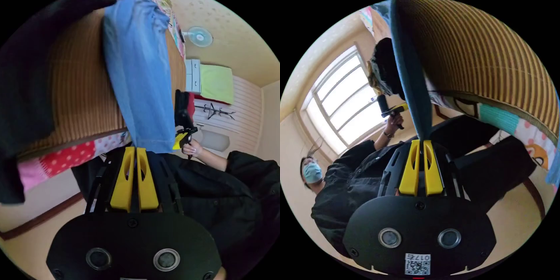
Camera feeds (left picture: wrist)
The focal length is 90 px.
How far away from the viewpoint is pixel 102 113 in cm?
20.9

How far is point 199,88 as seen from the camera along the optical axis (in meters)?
1.678

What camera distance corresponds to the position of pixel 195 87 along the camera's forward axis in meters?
1.715

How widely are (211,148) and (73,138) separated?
116.50 inches

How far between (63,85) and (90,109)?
77mm

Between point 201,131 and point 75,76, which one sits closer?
point 75,76

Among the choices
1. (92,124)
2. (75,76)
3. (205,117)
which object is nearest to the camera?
(75,76)

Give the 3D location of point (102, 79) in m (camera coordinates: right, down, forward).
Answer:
(-0.082, -0.137, 0.180)

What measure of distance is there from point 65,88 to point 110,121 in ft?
0.435

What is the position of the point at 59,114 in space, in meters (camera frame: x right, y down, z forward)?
(-0.148, -0.050, 0.132)

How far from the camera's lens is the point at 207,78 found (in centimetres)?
158.0

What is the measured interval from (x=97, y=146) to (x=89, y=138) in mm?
35

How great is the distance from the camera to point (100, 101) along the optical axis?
0.195 m

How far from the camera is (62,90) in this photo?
122mm

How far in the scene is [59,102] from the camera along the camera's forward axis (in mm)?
126

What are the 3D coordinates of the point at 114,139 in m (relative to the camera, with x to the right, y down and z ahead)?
(-0.072, -0.003, 0.264)

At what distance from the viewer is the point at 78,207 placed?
781 mm

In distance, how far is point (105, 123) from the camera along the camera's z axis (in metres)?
0.223

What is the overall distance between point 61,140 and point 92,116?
0.271 feet

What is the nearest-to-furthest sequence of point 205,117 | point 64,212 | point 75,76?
1. point 75,76
2. point 64,212
3. point 205,117

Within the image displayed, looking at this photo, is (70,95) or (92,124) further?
(92,124)

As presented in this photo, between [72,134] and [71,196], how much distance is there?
1266 mm

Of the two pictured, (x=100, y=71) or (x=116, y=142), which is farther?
(x=116, y=142)
